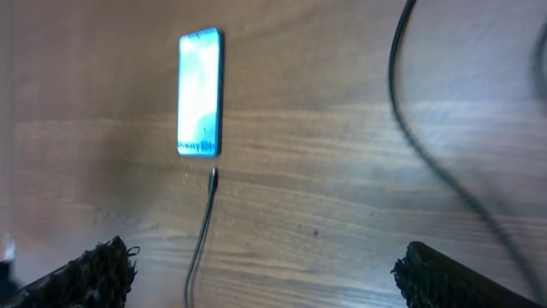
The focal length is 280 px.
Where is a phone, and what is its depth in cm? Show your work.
Location: (200, 44)
Opposite edges: (198, 156), (201, 31)
Size in the image = sqrt((201 - 198)**2 + (156 - 31)**2) = 125 px
Real size ~ 15.9 cm
Distance from the camera = focal length * real size / size in the image = 280 * 15.9 / 125 = 35.6 cm
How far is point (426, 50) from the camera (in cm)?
22.7
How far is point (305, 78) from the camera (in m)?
0.286
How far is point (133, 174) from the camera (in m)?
0.450
